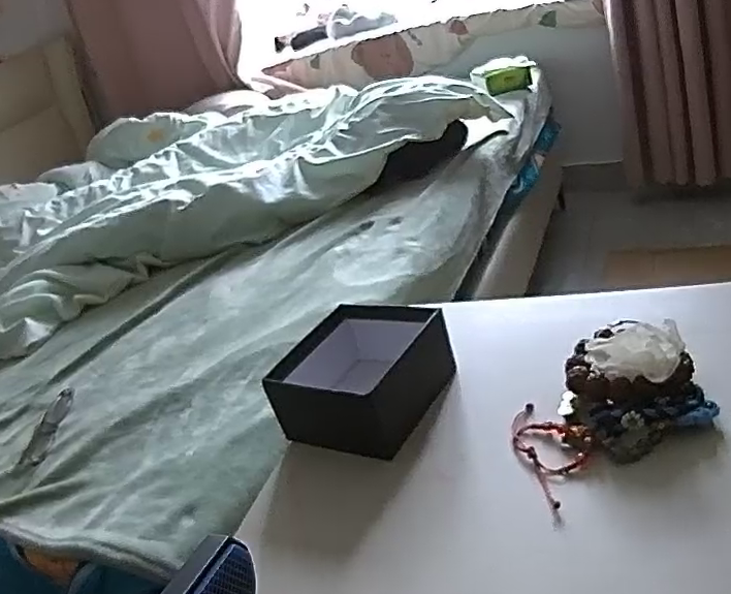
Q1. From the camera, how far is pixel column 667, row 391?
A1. about 38 centimeters

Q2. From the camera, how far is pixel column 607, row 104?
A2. about 180 centimeters

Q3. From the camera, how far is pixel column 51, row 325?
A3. about 99 centimeters

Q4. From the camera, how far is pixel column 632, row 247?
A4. about 156 centimeters

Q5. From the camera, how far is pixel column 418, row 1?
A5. about 243 centimeters

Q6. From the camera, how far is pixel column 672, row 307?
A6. about 49 centimeters

